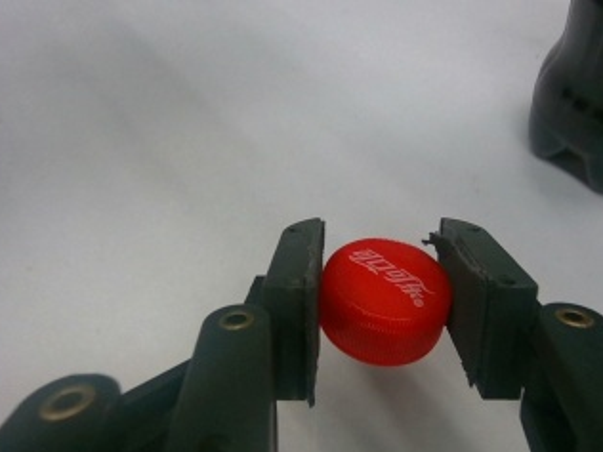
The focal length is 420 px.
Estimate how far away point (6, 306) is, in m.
0.148
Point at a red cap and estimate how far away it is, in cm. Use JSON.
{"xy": [386, 292], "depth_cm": 8.0}
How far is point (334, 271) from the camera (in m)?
0.084
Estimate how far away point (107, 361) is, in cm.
13.3
